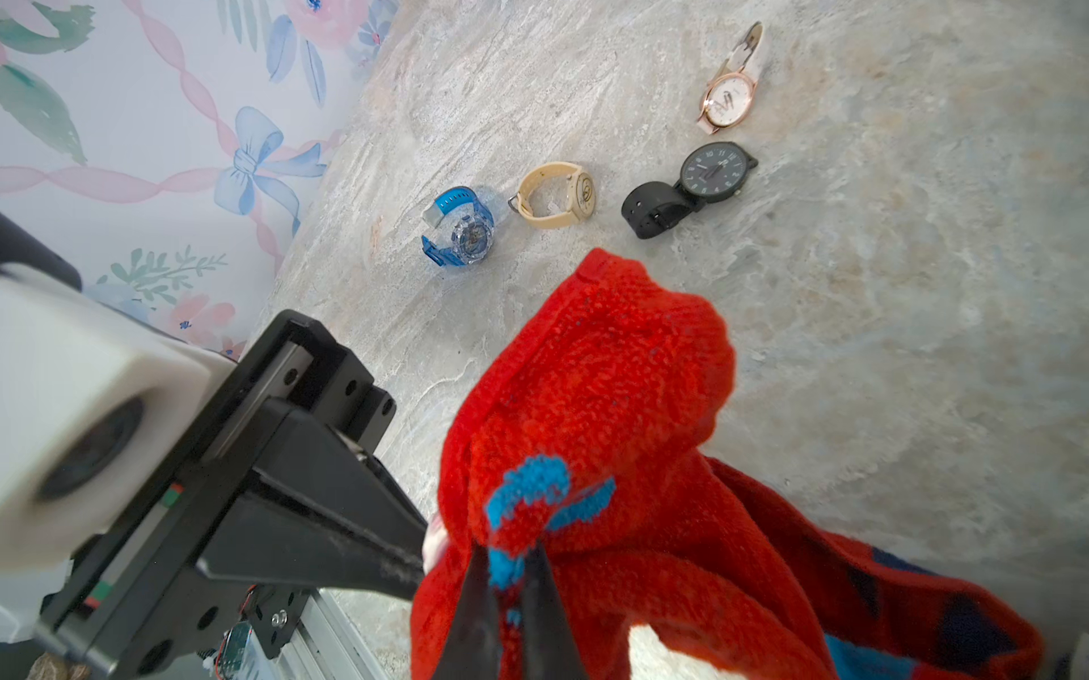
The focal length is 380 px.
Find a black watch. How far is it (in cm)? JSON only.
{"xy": [716, 166], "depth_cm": 24.8}
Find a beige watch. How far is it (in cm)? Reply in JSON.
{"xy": [580, 182], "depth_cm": 28.2}
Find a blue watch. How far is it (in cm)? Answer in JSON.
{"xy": [474, 225], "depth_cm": 32.9}
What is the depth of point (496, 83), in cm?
41.5
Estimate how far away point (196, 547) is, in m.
0.103
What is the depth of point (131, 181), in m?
0.480
